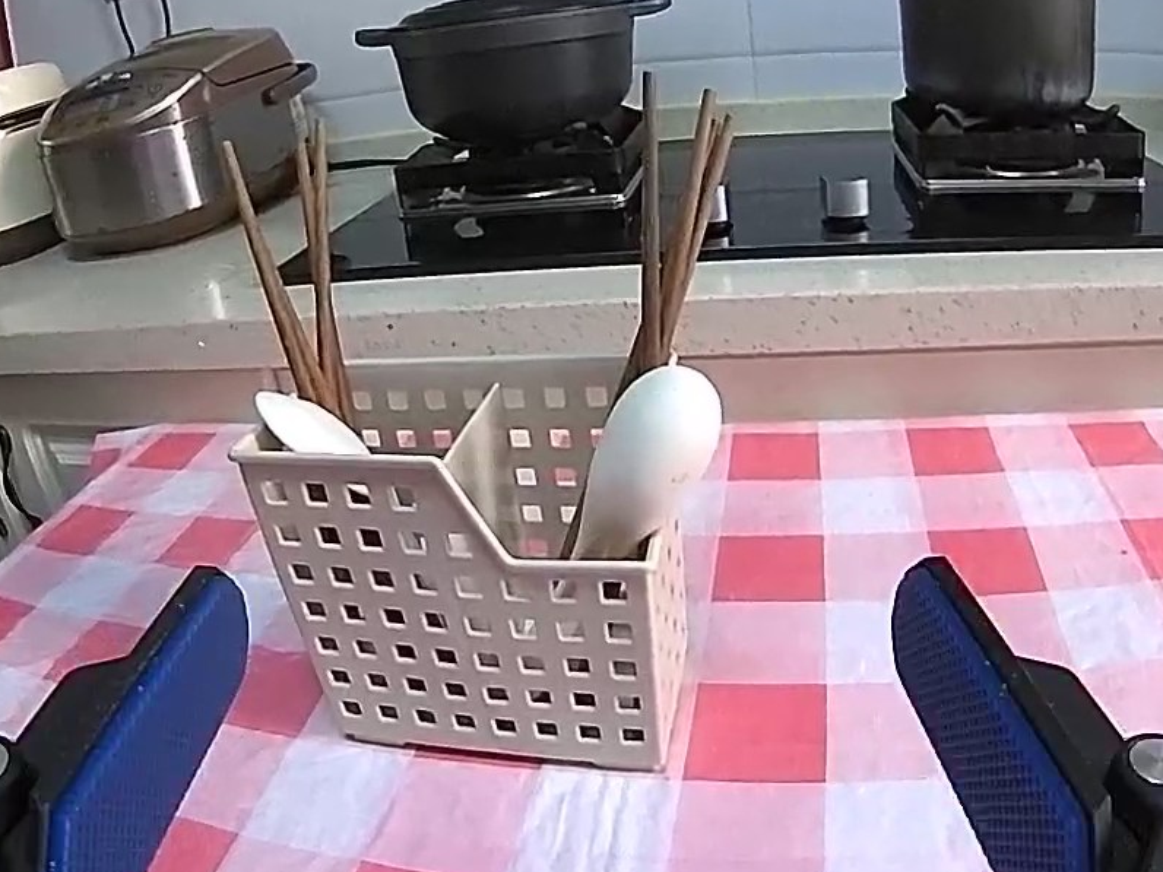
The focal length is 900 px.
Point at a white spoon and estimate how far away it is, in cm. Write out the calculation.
Location: (659, 433)
Edge pixels: (596, 449), (687, 486)
Apparent size = √((687 - 596)² + (486 - 449)²) = 98 px
True size ≈ 3.2 cm
Distance = focal length · true size / apparent size = 900 · 3.2 / 98 = 29.4 cm
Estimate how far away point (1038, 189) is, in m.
0.68
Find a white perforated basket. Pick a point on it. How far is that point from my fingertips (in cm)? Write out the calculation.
Where the fingertips would meet: at (580, 588), depth ≈ 12.9 cm
White perforated basket: at (433, 603), depth ≈ 31.0 cm
Forward = object depth - fingertip depth = 31.0 - 12.9 = 18.1 cm
Right of the fingertips ≈ -5.1 cm
Down from the fingertips ≈ 5.8 cm
Distance = √(forward² + right² + down²) = √(18.1² + (-5.1)² + 5.8²) = 19.7 cm
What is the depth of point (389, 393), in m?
0.37
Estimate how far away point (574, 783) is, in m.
0.33
